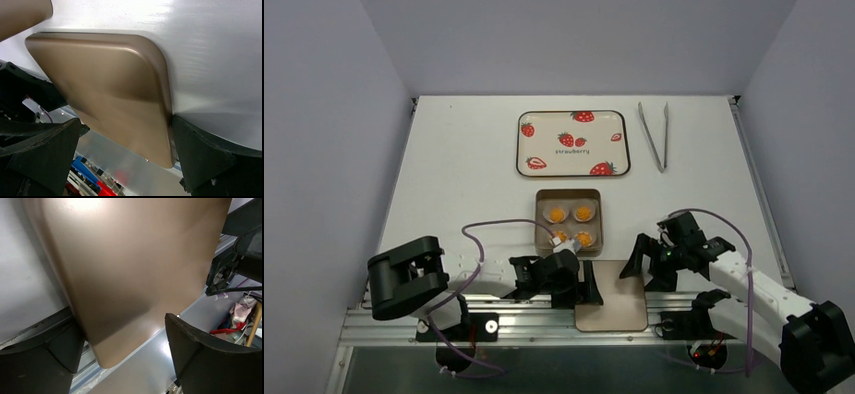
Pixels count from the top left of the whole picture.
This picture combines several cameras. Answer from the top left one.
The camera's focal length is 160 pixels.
- How far forward must the end effector still travel before its fingertips draw level with the bronze lid located at (110, 94), in meters? A rough figure will do.
- Roughly 0.02 metres
- Is the gripper to the left of the bronze lid located at (110, 94) in the image?
- No
